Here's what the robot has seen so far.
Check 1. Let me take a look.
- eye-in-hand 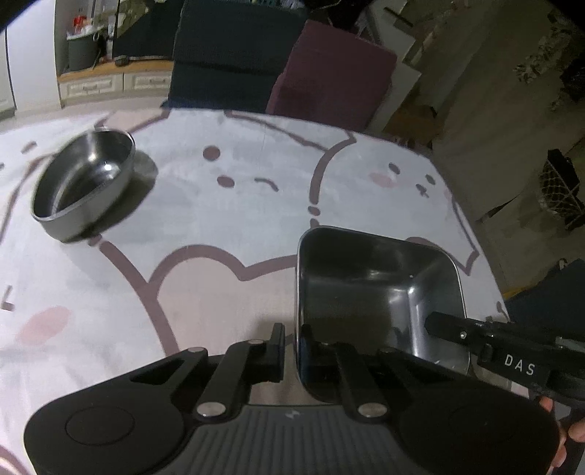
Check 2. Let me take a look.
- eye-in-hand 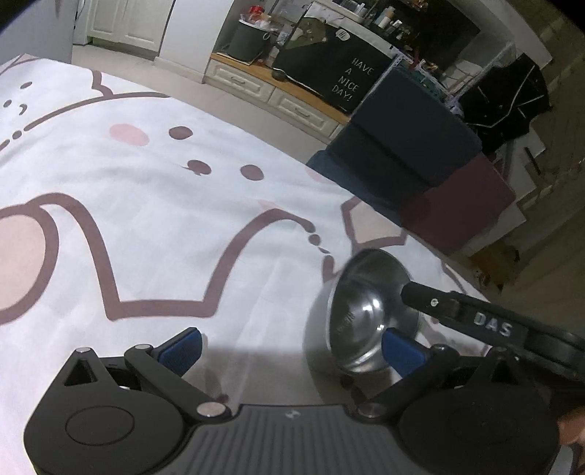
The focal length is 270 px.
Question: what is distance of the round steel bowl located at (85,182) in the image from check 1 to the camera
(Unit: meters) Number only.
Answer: 0.205

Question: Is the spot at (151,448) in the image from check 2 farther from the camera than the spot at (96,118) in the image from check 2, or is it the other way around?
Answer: spot at (96,118) in the image from check 2

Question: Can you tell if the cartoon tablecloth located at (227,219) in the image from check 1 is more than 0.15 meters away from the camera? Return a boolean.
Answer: true

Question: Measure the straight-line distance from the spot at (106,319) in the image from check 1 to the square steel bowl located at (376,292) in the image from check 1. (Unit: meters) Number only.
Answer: 0.221

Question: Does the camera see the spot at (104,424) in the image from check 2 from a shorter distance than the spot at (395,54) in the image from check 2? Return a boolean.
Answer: true

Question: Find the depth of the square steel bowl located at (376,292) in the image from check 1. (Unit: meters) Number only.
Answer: 0.224

